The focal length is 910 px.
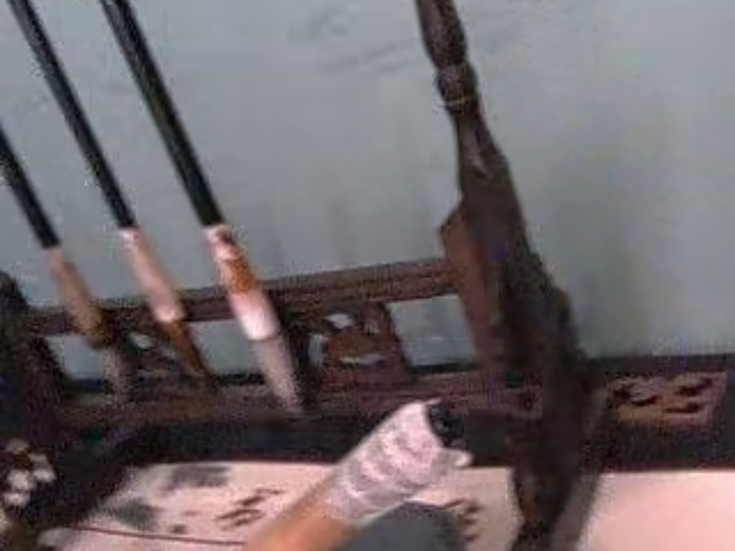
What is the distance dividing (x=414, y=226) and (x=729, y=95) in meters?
0.166

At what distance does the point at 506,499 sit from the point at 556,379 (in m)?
0.067

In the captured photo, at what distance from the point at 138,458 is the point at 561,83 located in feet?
0.944

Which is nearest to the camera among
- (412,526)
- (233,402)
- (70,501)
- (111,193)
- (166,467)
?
(412,526)

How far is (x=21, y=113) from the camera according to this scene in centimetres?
54.5

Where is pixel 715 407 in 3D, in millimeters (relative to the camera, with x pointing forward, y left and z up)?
(349, -141, -53)

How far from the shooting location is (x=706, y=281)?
0.382m

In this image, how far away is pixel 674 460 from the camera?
332 mm

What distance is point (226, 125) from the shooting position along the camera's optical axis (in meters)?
0.477

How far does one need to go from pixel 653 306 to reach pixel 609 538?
132 millimetres

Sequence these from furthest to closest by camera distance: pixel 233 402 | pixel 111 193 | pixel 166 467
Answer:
pixel 166 467 → pixel 233 402 → pixel 111 193

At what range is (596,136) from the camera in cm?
37.8

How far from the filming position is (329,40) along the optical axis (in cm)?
42.4

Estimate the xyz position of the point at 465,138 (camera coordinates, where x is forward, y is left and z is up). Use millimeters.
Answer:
(277, -30, 41)

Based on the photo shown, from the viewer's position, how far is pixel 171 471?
1.533 feet

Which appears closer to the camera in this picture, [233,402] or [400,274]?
[400,274]

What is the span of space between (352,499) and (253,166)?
0.324 meters

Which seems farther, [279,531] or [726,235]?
[726,235]

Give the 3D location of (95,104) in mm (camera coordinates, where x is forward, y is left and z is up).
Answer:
(512, 142, 90)

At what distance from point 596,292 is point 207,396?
0.179 metres

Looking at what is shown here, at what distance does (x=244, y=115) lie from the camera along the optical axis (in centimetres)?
46.9

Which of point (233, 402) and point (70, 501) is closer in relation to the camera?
point (233, 402)

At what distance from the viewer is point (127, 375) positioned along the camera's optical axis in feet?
1.290
